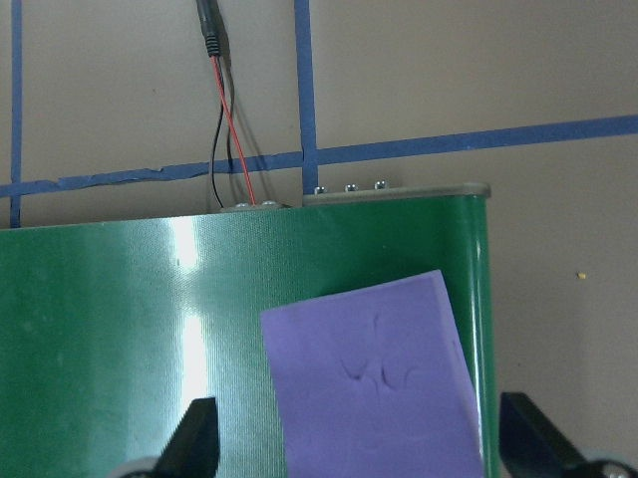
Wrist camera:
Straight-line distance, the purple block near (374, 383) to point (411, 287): 0.045 m.
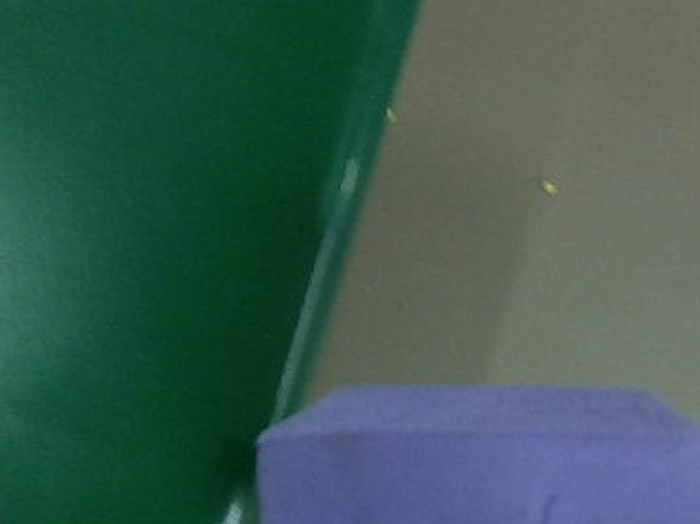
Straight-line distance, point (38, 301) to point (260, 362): 0.052 m.
